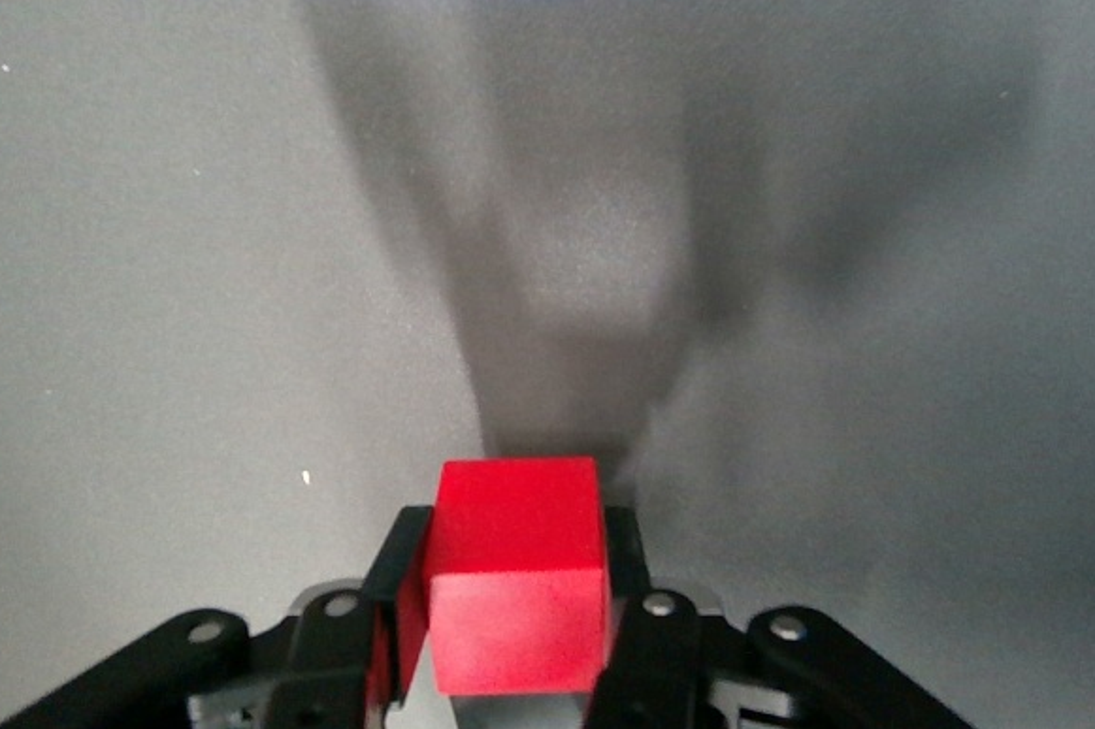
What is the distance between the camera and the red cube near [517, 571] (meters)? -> Around 0.137 m
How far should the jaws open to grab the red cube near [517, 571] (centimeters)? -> Around 3.4 cm
